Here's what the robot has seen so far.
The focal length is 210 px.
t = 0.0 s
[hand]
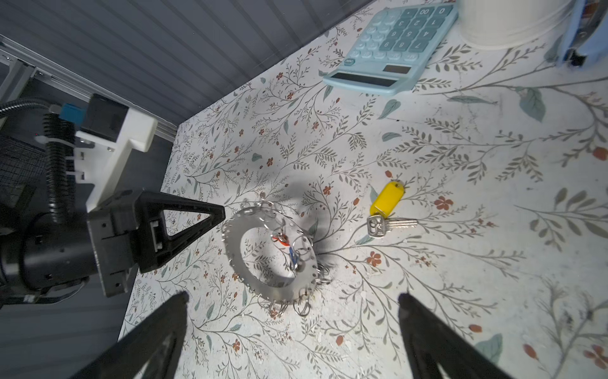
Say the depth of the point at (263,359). approx. 30 cm
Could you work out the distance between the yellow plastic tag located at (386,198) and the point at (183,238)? approx. 23 cm
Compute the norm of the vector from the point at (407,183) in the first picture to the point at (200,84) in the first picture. approx. 61 cm
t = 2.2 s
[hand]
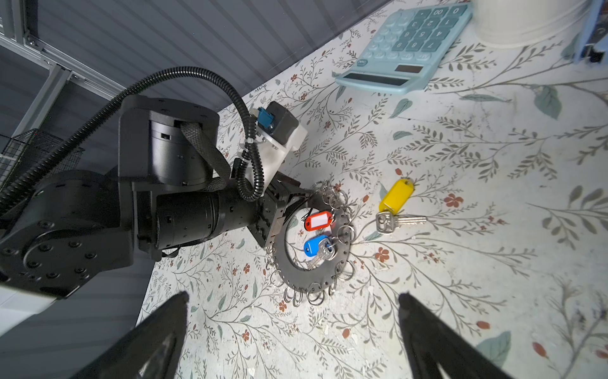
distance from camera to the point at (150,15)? approx. 47 cm
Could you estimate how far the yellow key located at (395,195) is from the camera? approx. 25 cm
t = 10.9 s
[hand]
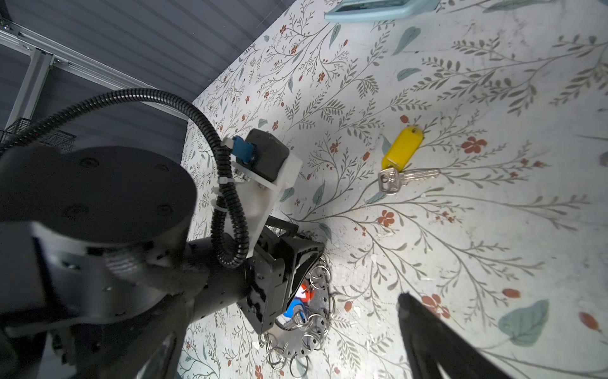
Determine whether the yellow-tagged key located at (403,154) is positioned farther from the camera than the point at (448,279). yep
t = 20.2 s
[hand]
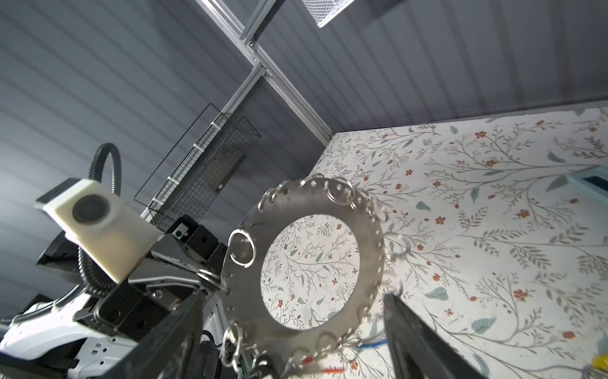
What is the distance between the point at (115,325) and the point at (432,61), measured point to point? approx. 62 cm
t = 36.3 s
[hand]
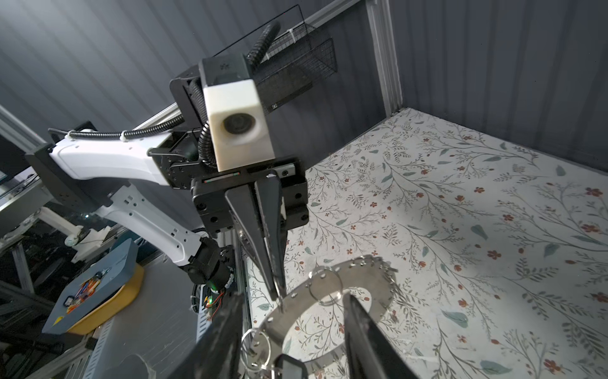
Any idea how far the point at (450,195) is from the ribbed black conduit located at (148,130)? approx. 59 cm
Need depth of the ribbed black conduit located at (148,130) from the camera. approx. 31 cm
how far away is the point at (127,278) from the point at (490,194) approx. 100 cm
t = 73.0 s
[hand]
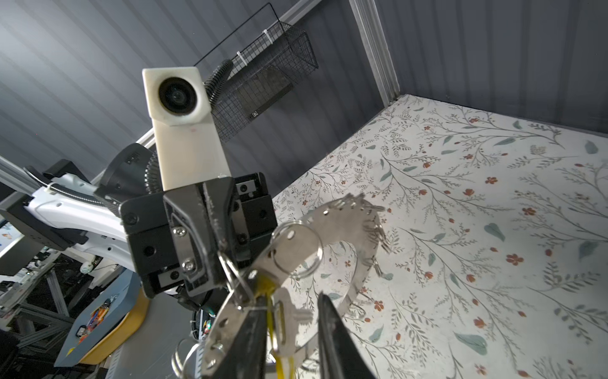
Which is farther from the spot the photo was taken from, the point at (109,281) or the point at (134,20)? the point at (109,281)
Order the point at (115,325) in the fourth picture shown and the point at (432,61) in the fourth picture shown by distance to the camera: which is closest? the point at (115,325) in the fourth picture shown
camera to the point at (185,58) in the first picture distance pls approx. 54 cm
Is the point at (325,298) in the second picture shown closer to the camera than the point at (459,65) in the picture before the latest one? yep
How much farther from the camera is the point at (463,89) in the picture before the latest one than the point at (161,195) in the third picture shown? 46 cm
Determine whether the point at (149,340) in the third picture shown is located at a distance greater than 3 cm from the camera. yep
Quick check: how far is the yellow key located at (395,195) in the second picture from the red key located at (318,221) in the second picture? approx. 10 cm
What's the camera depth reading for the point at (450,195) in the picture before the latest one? approx. 47 cm
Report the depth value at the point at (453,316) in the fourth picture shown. approx. 31 cm
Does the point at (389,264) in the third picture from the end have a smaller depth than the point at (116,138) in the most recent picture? yep
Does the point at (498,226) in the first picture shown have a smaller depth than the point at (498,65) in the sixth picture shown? yep
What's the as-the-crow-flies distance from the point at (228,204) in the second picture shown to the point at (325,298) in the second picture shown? approx. 17 cm
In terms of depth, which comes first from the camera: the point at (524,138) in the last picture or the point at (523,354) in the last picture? the point at (523,354) in the last picture
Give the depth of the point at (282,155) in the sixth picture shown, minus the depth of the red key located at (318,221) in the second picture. 47 cm
